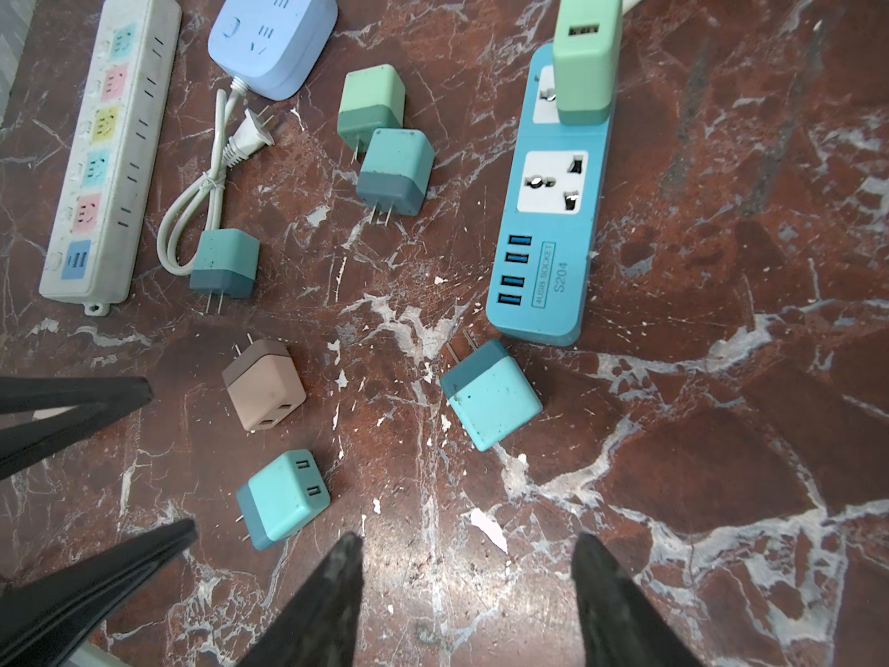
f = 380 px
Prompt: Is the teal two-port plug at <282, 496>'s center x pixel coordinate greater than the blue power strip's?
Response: No.

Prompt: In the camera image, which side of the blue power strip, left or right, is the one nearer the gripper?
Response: Left.

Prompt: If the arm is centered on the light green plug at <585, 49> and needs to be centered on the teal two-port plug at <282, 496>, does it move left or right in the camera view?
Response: Left.

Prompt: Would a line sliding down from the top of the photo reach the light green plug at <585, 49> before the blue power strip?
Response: Yes.

